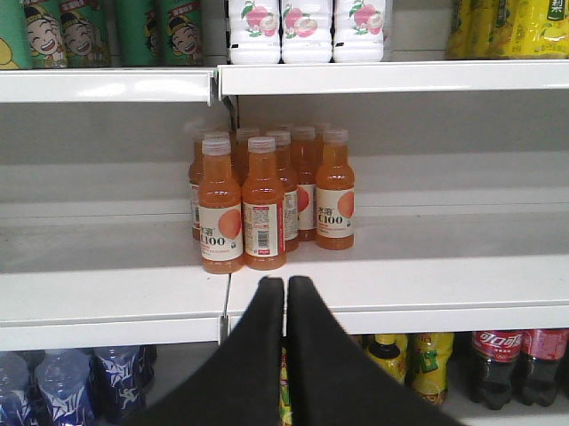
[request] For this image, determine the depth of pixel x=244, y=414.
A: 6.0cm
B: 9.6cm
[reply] A
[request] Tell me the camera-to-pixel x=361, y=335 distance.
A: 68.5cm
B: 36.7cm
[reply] A
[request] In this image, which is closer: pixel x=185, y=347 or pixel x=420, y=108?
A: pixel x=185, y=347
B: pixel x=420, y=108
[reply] B
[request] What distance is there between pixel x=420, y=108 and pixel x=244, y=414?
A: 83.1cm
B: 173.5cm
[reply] A
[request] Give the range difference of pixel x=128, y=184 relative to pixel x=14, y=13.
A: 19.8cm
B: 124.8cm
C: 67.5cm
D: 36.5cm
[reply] D
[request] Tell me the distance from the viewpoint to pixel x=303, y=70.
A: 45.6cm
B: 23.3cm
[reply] A
